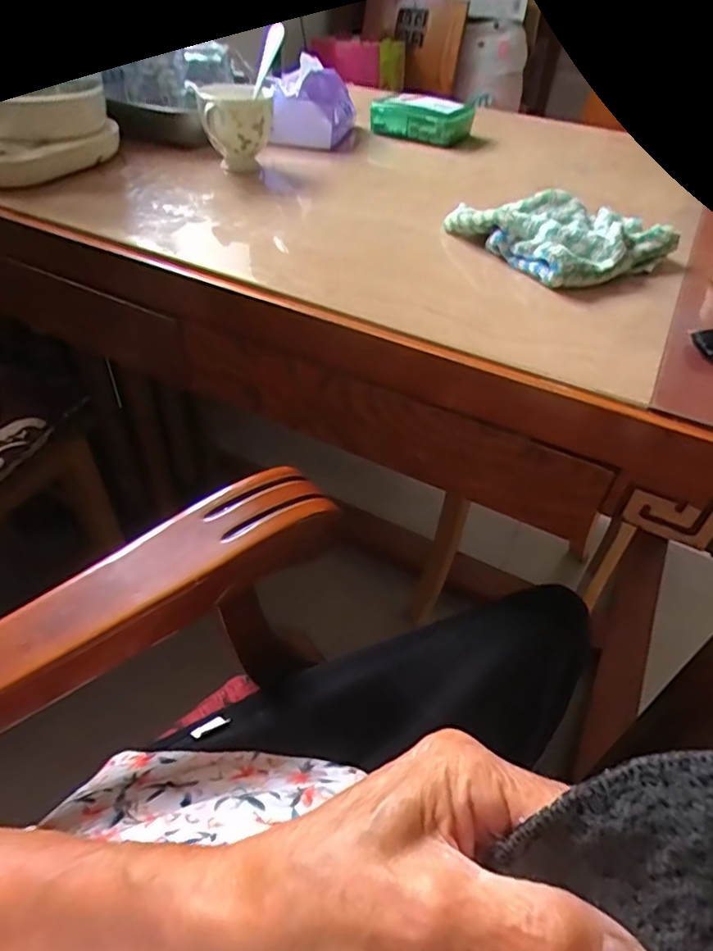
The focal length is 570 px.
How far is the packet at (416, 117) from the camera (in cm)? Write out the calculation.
Opposite edges: (370, 110), (471, 128)
Physical size ≈ 14.9 cm
Size in the image = √((471 − 370)² + (128 − 110)²) = 103 px
Distance = focal length × physical size ÷ size in the image = 570 × 14.9 ÷ 103 = 82.5 cm
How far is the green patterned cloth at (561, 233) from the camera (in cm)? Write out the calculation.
Opposite edges: (457, 206), (652, 271)
Physical size ≈ 19.3 cm
Size in the image = √((652 − 457)² + (271 − 206)²) = 206 px
Distance = focal length × physical size ÷ size in the image = 570 × 19.3 ÷ 206 = 53.4 cm
